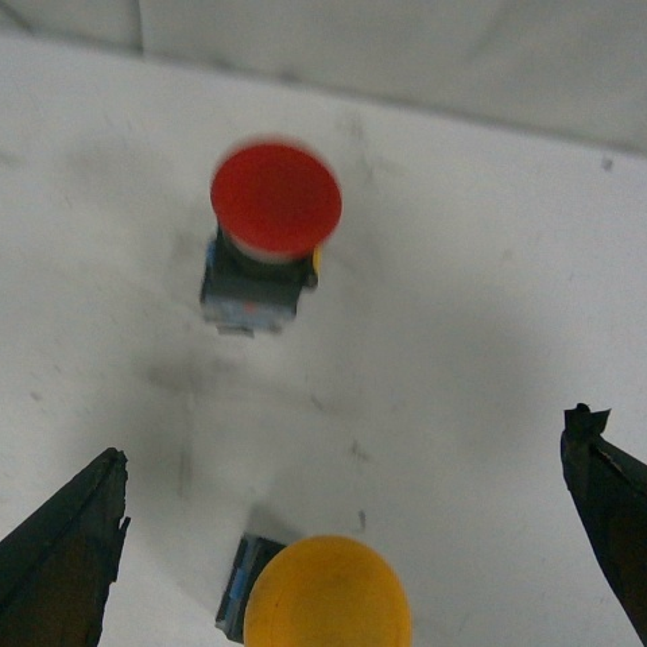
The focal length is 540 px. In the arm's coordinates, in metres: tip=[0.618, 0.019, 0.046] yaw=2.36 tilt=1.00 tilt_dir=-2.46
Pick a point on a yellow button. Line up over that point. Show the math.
Yellow button: at (321, 593)
Going straight down, the gripper lands at: (251, 519)
Gap right in the picture ≈ 0.007 m
Gap up in the picture ≈ -0.024 m
Picture right, in the arm's axes = (cos(yaw), sin(yaw)) = (cos(2.36), sin(2.36)) = (-0.710, 0.704)
Picture up, in the arm's axes = (-sin(yaw), cos(yaw)) = (-0.704, -0.710)
Move = gap right * picture right + gap up * picture up = 0.007 * (-0.710, 0.704) + (-0.024) * (-0.704, -0.710) = (0.012, 0.022) m
New position = tip + move = (0.618, 0.019) + (0.012, 0.022) = (0.630, 0.041) m
Length of the move = sqrt(0.012^2 + 0.022^2) = 0.025 m
Lined up to begin with (within 0.02 m)? 0.025 >= 0.02, so no
